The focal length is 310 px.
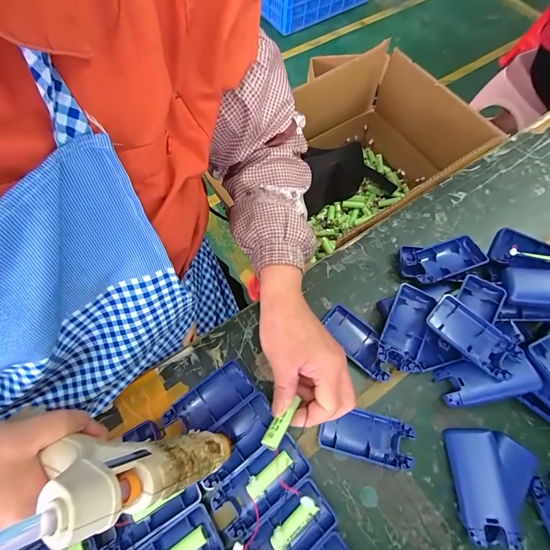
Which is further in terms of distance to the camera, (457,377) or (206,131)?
(457,377)

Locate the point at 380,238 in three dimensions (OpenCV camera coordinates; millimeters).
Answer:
(144, -50, 417)

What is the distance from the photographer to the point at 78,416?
23.0 centimetres

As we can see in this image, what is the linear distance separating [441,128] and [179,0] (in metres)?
0.562

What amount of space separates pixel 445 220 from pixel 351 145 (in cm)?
32.4

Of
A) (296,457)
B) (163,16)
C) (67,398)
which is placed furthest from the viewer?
(296,457)

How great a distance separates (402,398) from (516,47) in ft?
7.837

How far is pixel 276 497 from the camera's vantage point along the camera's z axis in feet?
0.949

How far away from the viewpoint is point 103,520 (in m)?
0.172

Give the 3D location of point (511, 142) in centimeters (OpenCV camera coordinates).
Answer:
(38.0, -21.2, 49.4)

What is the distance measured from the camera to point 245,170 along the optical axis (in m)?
0.312

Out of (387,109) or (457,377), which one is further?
(387,109)

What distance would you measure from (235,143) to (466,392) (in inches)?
13.29

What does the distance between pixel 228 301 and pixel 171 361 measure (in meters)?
0.113

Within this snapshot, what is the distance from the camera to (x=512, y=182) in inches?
17.99

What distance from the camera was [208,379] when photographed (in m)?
0.331

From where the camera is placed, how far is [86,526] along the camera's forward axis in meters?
0.165

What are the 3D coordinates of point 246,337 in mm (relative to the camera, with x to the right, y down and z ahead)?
(-33, 73, 359)

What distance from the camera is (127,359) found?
0.844 feet

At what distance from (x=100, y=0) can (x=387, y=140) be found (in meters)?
0.683

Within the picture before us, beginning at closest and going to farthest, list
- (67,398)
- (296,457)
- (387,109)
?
(67,398) < (296,457) < (387,109)

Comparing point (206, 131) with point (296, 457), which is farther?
point (296, 457)

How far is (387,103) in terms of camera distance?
66.2 centimetres
